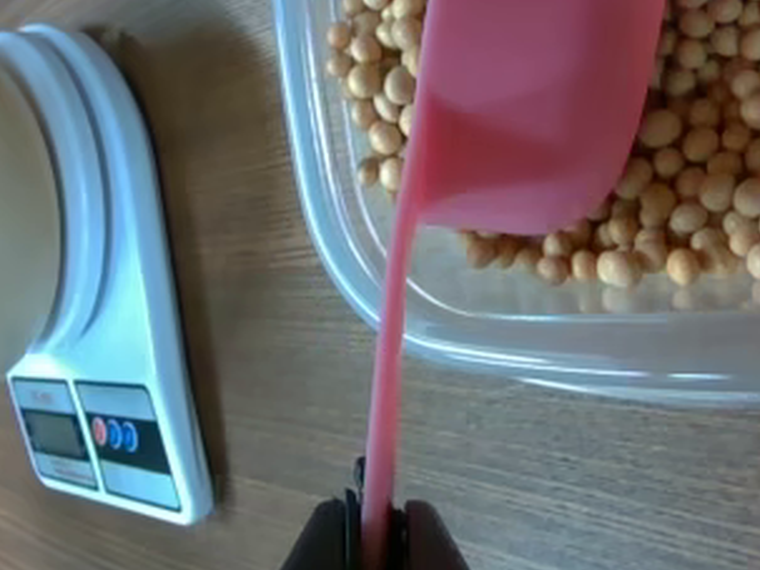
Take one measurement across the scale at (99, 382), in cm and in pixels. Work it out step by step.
True size ≈ 21.4 cm
Edges: (37, 26), (123, 509)
Size in the image = √((123 - 37)² + (509 - 26)²) = 491 px
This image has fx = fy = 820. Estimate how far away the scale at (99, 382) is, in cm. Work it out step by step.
Distance = focal length · true size / size in the image = 820 · 21.4 / 491 = 35.7 cm
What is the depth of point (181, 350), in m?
0.328
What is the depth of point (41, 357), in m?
0.386
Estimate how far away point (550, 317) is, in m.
0.143
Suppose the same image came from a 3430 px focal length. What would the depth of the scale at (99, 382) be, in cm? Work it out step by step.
Distance = focal length · true size / size in the image = 3430 · 21.4 / 491 = 149.5 cm
